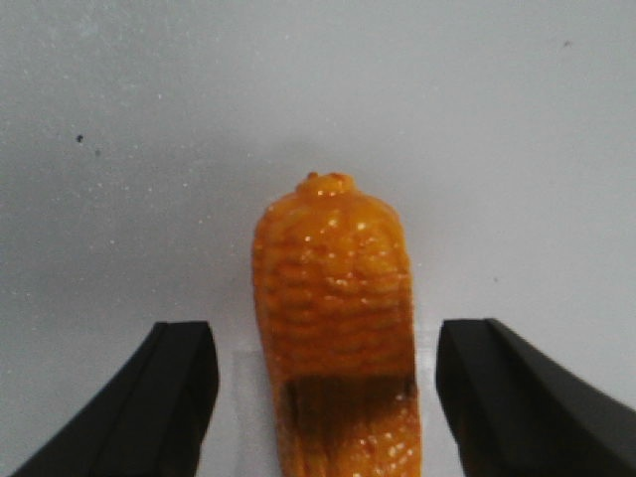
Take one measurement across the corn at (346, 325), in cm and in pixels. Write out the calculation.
Physical size: about 3.9 cm
Endpoints: (260, 331), (411, 322)
Size in the image = sqrt((411 - 260)^2 + (331 - 322)^2) = 151 px
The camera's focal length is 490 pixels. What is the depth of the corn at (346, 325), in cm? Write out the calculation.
Distance = focal length * physical size / size in the image = 490 * 3.9 / 151 = 12.7 cm
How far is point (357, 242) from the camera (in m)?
0.119
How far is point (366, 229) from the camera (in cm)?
12.0
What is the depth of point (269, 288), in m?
0.123
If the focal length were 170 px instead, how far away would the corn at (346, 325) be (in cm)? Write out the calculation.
Distance = focal length * physical size / size in the image = 170 * 3.9 / 151 = 4.4 cm
